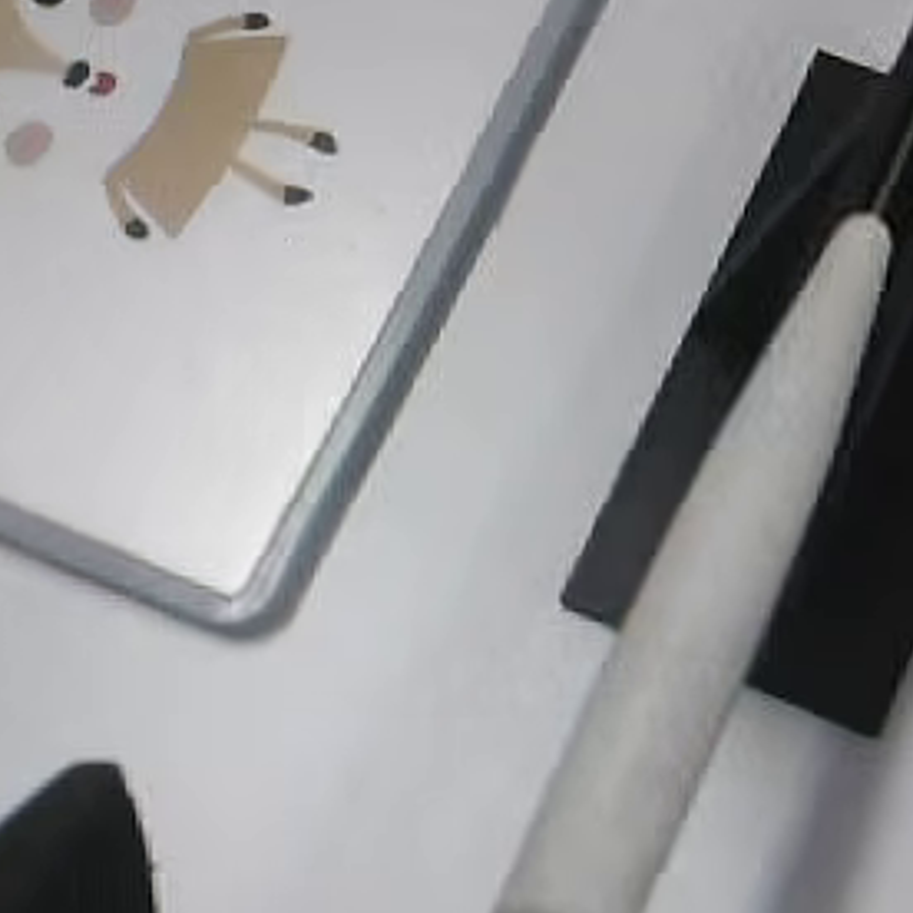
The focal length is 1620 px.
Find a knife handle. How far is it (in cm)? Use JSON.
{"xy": [686, 646], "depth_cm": 21.6}
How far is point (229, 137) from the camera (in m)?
0.391
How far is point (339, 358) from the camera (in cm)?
37.6
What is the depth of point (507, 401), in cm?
37.9
